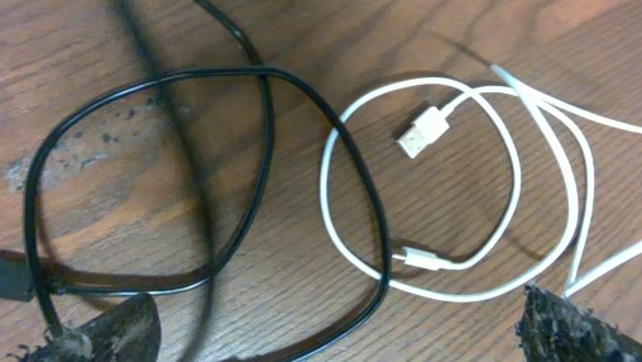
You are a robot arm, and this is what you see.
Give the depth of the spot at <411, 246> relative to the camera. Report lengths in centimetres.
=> 20.0 centimetres
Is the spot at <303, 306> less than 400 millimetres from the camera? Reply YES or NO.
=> YES
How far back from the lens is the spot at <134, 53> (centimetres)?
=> 19.3 centimetres
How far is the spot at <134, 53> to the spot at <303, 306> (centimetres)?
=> 14.1 centimetres
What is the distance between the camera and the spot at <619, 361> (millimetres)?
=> 61 millimetres
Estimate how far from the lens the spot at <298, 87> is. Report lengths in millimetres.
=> 200 millimetres
